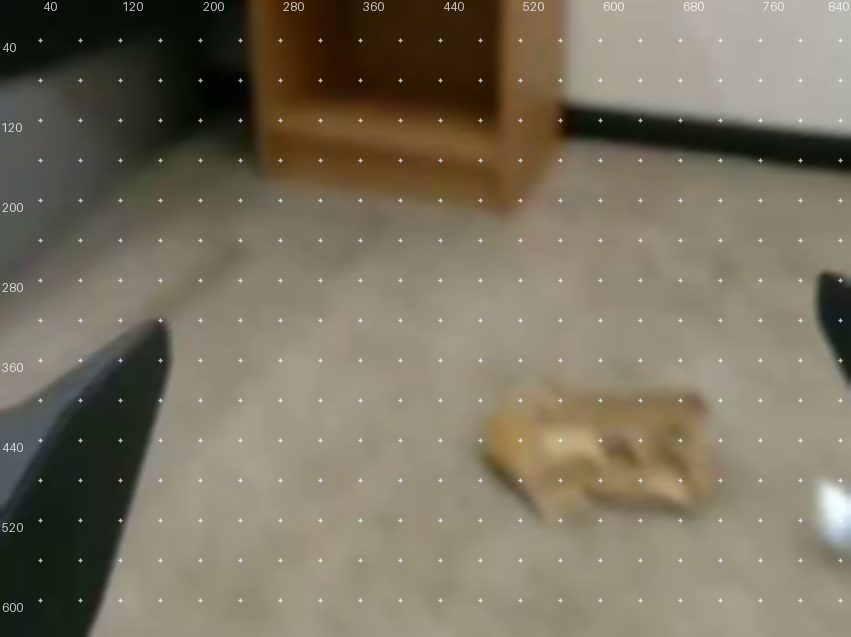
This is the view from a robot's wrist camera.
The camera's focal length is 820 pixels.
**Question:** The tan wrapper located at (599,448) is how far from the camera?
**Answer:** 64.7 cm

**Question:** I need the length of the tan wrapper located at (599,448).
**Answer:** 17.6 cm

